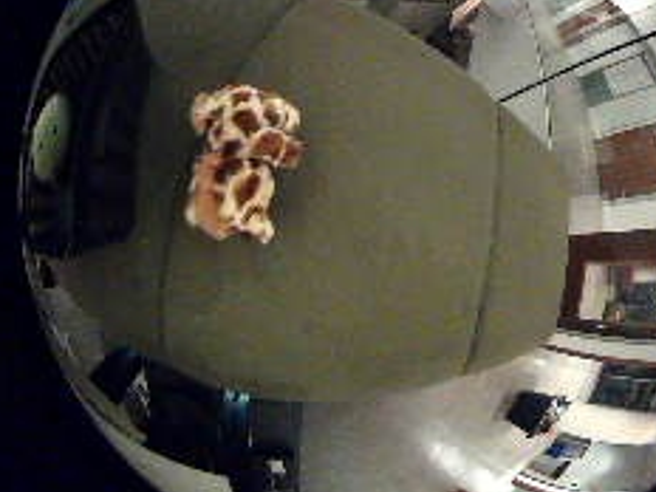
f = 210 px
- How far into the scene is point (x=343, y=142), counting from the camera? Tell me briefly.
- The z-distance from the camera to point (x=343, y=142) is 28.7cm.
- For point (x=230, y=120) and point (x=425, y=80), which is farther from the camera? Tell me briefly.
- Depth comparison of point (x=230, y=120) and point (x=425, y=80): the farther is point (x=425, y=80).
- How much more depth does point (x=504, y=49) have than point (x=482, y=224)? Tell me briefly.
- The difference in camera distance, point (x=504, y=49) minus point (x=482, y=224), is 125.9cm.
